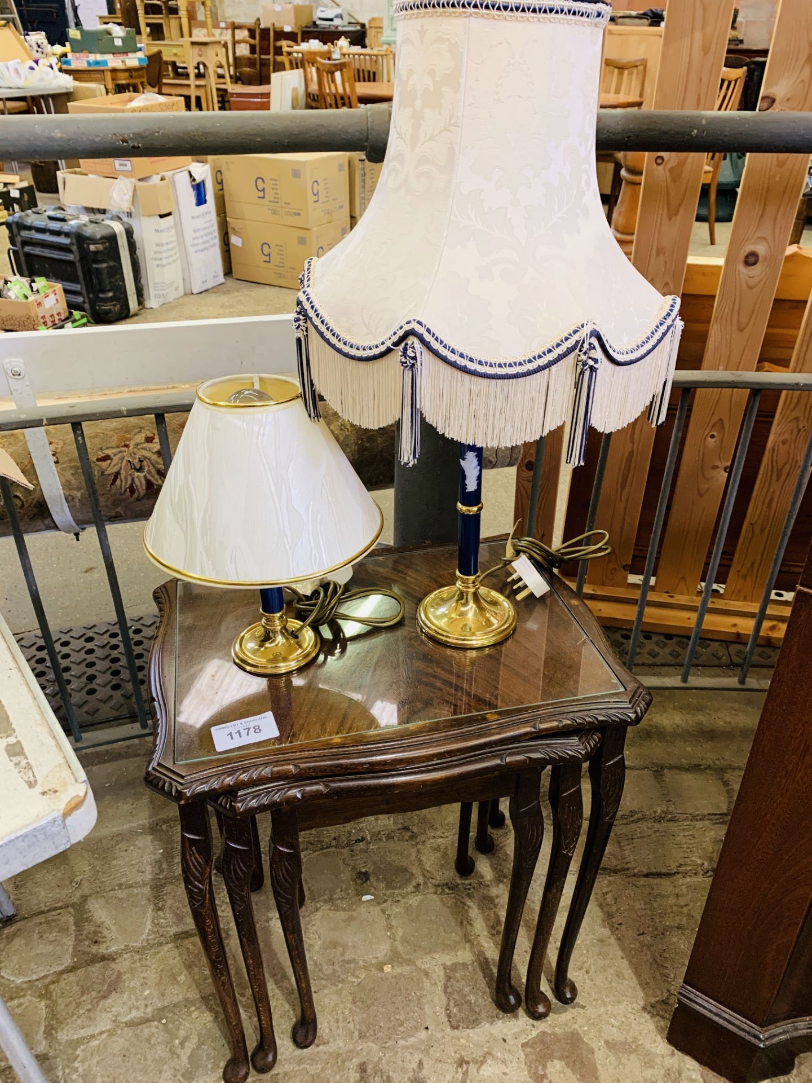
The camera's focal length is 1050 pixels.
**Estimate the distance from the camera to the glass table top.**
1.26 m

**Is the distance from the camera to the spot at pixel (x=62, y=921) smaller than the distance from the camera to the small table lamp at (x=261, y=510)?**
No

**Is the spot at pixel (x=504, y=630) more distant from the camera than 0.63 m?**
Yes

